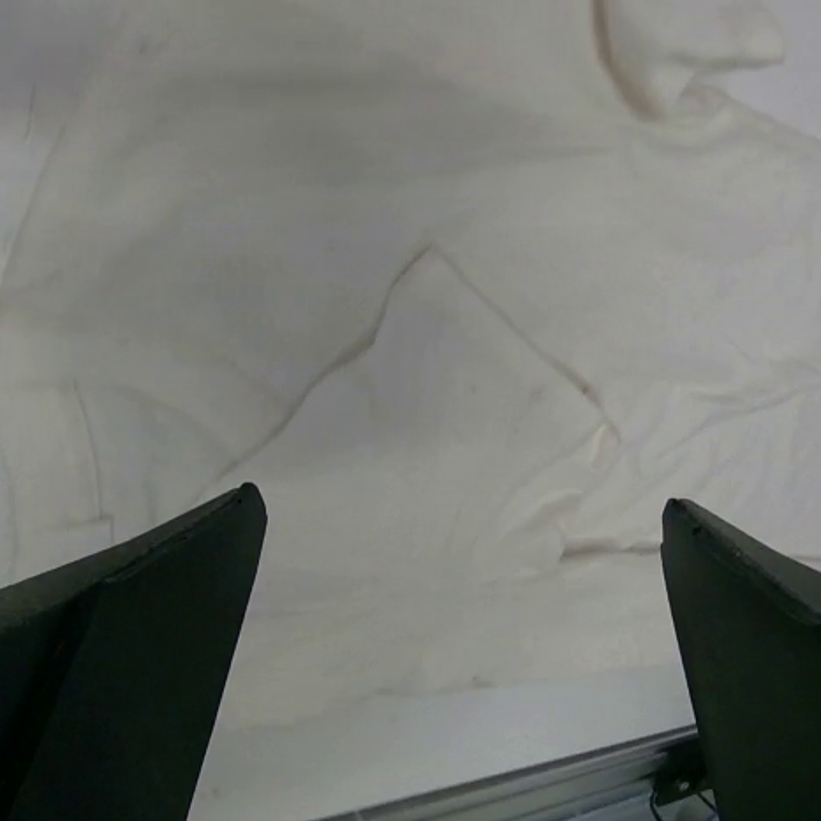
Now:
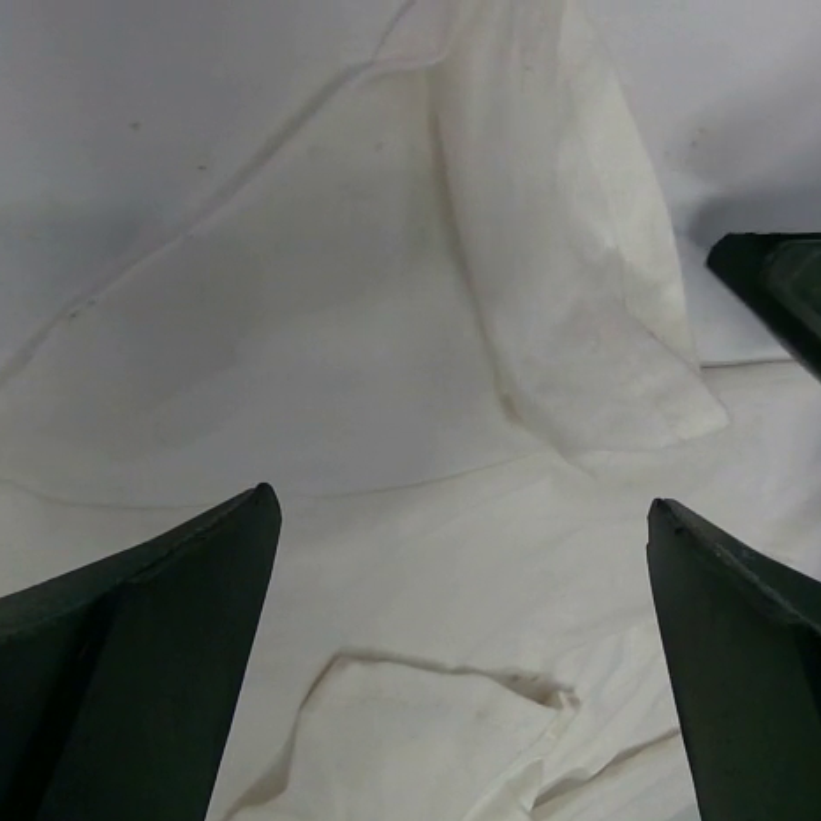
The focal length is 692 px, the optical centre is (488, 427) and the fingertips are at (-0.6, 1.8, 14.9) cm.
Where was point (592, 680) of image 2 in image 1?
[634, 433]
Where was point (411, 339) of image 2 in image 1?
out of view
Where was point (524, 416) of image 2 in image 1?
[610, 60]
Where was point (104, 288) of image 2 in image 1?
out of view
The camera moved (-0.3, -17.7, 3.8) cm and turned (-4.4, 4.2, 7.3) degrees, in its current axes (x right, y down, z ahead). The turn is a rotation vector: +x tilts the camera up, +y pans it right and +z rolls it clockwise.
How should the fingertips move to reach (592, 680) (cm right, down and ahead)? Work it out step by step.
In image 1: (634, 433)
Lens distortion: small
Without the rotation = (634, 433) rotated by (4.4, -4.2, -7.3) degrees = (578, 365)
Parallax in y = 365 - 680 = -315 px
Pixels from centre = 365 - 427 = -62 px
Depth = (focal length * move down - pixels from centre * move ahead) / parallax = (692 * (-17.7) - (-62) * 3.8) / (-315) = (-12248.4 - (-235.6)) / (-315) = -12012.8 / (-315) = 38.1 cm
Right of the camera = (x - centre x) * depth / focal length = (592 - 488) * 38.1 / 692 = 5.7 cm
Down from the camera = (y - centre y) * depth / focal length = (680 - 427) * 38.1 / 692 = 13.9 cm
Offset = (right, down, depth) - fingertips = (5.7, 13.9, 38.1) - (-0.6, 1.8, 14.9) = (6.3, 12.1, 23.2) cm
Would the fingertips close on that exact spot? no
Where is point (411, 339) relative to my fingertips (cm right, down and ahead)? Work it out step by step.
In image 1: out of view, so can't triangulate
Depth by eye ~ 21.4 cm
Right of the camera = (x - centre x) * depth / focal length = (411 - 488) * 21.4 / 692 = -2.4 cm
Down from the camera = (y - centre y) * depth / focal length = (339 - 427) * 21.4 / 692 = -2.7 cm
Offset = (right, down, depth) - fingertips = (-2.4, -2.7, 21.4) - (-0.6, 1.8, 14.9) = (-1.8, -4.5, 6.5) cm
Would the fingertips close on that exact spot? no
